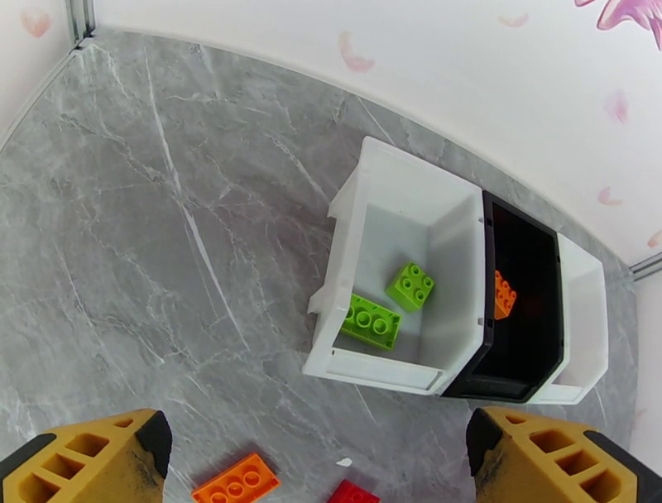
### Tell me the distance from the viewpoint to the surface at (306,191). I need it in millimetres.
321 mm

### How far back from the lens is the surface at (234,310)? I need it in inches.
10.5 in

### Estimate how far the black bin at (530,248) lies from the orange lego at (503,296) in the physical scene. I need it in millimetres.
68 mm

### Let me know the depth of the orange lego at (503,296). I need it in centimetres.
32.5 cm

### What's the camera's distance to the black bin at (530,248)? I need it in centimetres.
33.6 cm

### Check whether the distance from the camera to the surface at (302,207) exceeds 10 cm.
yes

